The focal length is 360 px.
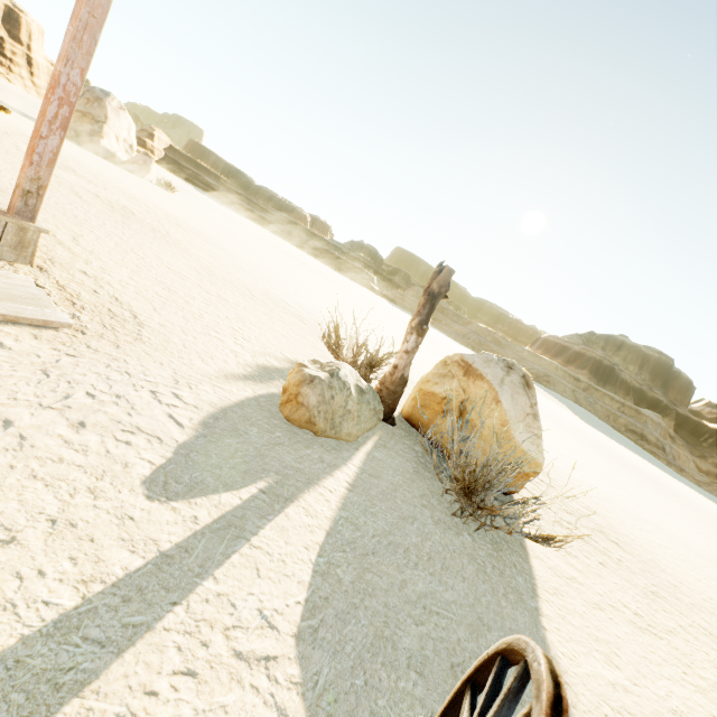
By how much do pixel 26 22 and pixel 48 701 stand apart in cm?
11589

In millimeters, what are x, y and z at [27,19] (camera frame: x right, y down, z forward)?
(-65275, -66822, 70688)

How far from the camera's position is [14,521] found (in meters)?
1.50

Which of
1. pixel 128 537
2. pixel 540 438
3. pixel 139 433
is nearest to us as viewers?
pixel 128 537

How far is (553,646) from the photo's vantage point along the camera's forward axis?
104 inches

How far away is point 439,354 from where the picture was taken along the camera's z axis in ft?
79.7

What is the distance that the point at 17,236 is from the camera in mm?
3523

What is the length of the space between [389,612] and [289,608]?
661mm

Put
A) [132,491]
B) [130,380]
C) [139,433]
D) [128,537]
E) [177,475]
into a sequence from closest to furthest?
[128,537]
[132,491]
[177,475]
[139,433]
[130,380]

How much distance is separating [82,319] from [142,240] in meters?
5.25

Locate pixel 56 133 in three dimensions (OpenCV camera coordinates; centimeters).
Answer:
(-283, -211, 336)

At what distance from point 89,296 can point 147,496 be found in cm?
289

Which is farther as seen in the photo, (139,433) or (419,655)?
(139,433)

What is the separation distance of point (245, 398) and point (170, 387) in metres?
0.73

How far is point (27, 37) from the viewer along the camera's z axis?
233ft

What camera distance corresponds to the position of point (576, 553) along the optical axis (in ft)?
14.9

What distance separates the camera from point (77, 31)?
3133mm

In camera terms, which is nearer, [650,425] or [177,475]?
[177,475]

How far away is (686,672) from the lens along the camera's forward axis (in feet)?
10.9

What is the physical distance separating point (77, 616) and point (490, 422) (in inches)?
176

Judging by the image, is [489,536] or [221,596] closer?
[221,596]

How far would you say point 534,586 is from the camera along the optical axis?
3275 mm

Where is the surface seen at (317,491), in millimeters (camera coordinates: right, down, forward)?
(-322, 1046, 2824)
